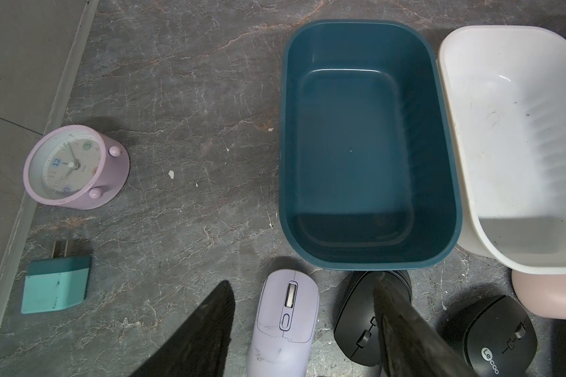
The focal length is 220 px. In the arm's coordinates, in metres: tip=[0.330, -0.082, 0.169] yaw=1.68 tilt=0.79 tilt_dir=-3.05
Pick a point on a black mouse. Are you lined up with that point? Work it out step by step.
Black mouse: at (362, 321)
Spot straight below the gripper: (301, 267)
Gap right in the picture ~ 0.058 m
Gap up in the picture ~ -0.043 m
Picture right, in the arm's axes = (cos(yaw), sin(yaw)) = (cos(1.68), sin(1.68)) = (-0.109, 0.994)
Picture up, in the arm's axes = (-sin(yaw), cos(yaw)) = (-0.994, -0.109)
Move = gap right * picture right + gap up * picture up = 0.058 * (-0.109, 0.994) + (-0.043) * (-0.994, -0.109) = (0.036, 0.062) m
Goal = tip + move = (0.330, -0.082) + (0.036, 0.062) = (0.366, -0.020) m
Length of the move = sqrt(0.036**2 + 0.062**2) = 0.072 m
Lined up (within 0.02 m)? 0.072 >= 0.02, so no
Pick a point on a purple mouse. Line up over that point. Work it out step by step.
Purple mouse: at (283, 324)
Spot straight below the gripper: (301, 267)
Gap right in the picture ~ -0.017 m
Gap up in the picture ~ -0.042 m
Picture right, in the arm's axes = (cos(yaw), sin(yaw)) = (cos(1.68), sin(1.68)) = (-0.109, 0.994)
Picture up, in the arm's axes = (-sin(yaw), cos(yaw)) = (-0.994, -0.109)
Move = gap right * picture right + gap up * picture up = -0.017 * (-0.109, 0.994) + (-0.042) * (-0.994, -0.109) = (0.044, -0.012) m
Goal = tip + move = (0.330, -0.082) + (0.044, -0.012) = (0.374, -0.094) m
Length of the move = sqrt(0.044**2 + (-0.012)**2) = 0.046 m
Lined up already (within 0.02 m)? 0.046 >= 0.02, so no
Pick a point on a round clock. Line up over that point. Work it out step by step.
Round clock: at (70, 166)
Spot straight below the gripper: (301, 267)
Gap right in the picture ~ -0.251 m
Gap up in the picture ~ 0.098 m
Picture right, in the arm's axes = (cos(yaw), sin(yaw)) = (cos(1.68), sin(1.68)) = (-0.109, 0.994)
Picture up, in the arm's axes = (-sin(yaw), cos(yaw)) = (-0.994, -0.109)
Move = gap right * picture right + gap up * picture up = -0.251 * (-0.109, 0.994) + 0.098 * (-0.994, -0.109) = (-0.070, -0.260) m
Goal = tip + move = (0.330, -0.082) + (-0.070, -0.260) = (0.260, -0.342) m
Length of the move = sqrt((-0.070)**2 + (-0.260)**2) = 0.269 m
Lined up already (within 0.02 m)? 0.269 >= 0.02, so no
